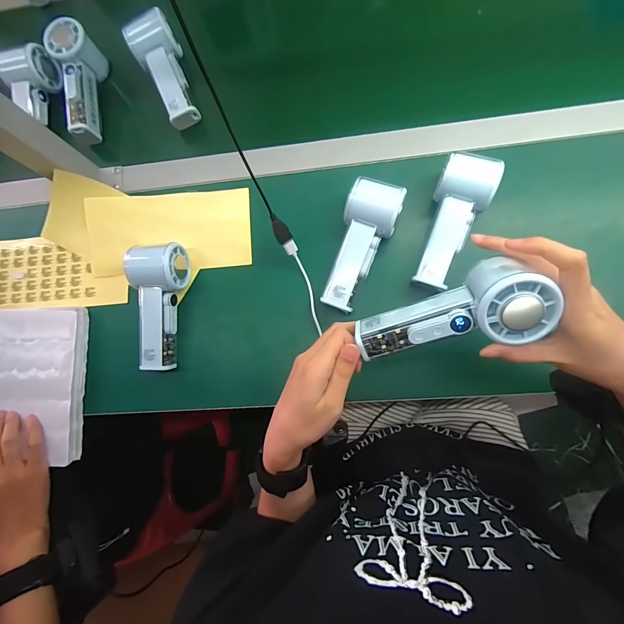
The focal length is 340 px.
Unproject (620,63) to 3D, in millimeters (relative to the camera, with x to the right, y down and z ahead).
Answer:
(544, -438, 605)

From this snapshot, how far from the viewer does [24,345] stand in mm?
456

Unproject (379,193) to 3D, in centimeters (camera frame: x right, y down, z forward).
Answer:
(7.4, -13.0, 37.7)

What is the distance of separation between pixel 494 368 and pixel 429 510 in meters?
0.193

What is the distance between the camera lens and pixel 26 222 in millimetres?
581

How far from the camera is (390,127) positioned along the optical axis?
2.688 feet

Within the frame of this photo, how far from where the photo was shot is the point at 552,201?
0.392 m

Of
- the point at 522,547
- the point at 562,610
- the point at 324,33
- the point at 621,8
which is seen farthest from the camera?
the point at 324,33

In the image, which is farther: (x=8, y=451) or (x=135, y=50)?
(x=135, y=50)

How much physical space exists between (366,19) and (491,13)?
236mm

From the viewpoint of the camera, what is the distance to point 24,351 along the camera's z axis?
45.3 cm

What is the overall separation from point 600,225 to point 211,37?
692 mm

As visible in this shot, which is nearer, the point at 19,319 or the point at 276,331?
the point at 276,331

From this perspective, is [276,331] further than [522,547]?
Yes

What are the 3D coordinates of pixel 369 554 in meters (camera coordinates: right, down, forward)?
(0.047, 0.197, 0.278)

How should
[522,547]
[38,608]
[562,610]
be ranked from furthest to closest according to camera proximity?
[38,608], [522,547], [562,610]

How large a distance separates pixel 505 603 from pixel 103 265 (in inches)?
21.55

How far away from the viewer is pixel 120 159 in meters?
0.546

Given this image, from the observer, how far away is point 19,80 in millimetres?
500

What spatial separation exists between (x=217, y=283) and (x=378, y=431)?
1.046 ft

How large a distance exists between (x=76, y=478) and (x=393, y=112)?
91.1 centimetres

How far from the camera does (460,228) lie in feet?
1.247

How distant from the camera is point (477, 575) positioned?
10.02 inches
